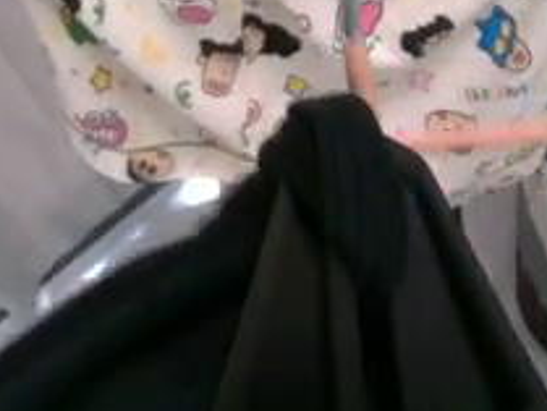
| depth reading for the spot at 540,37 | 645 millimetres. |
| camera range to the spot at 276,22 | 674 millimetres. |
| the spot at 166,6 depth (from camera) | 667 millimetres. |
| the spot at 226,113 distance from lens | 736 millimetres. |
| nearest pick (the spot at 22,37, the spot at 320,58) | The spot at 320,58. |
| the spot at 87,43 z distance from camera | 715 millimetres. |
